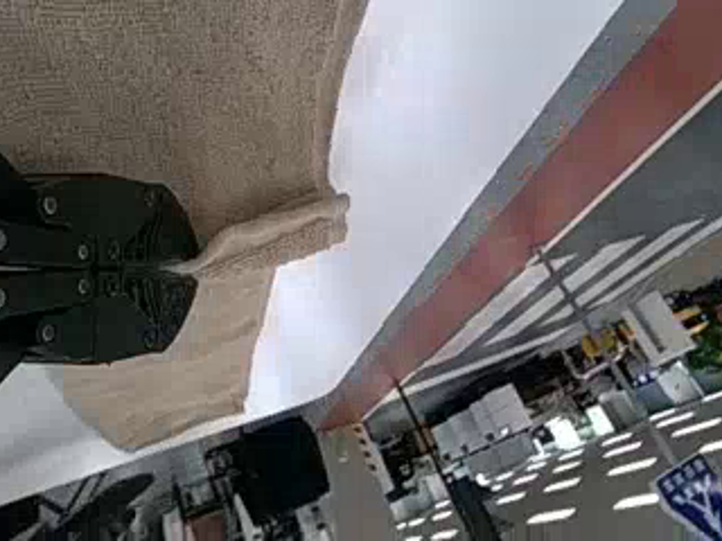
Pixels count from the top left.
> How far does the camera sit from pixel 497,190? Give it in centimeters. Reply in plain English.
Pixel 497,190 appears at a camera distance of 236.1cm.
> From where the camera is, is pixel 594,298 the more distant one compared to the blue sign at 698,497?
yes
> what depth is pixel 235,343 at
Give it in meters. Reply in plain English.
The estimated depth of pixel 235,343 from the camera is 0.487m.
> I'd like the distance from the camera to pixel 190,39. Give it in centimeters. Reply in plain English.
From the lens, pixel 190,39 is about 20.3cm away.
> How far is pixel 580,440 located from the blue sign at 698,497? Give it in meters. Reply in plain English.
The estimated distance from the blue sign at 698,497 to pixel 580,440 is 8.882m.
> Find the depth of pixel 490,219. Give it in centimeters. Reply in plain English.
Pixel 490,219 sits 265.1cm from the camera.
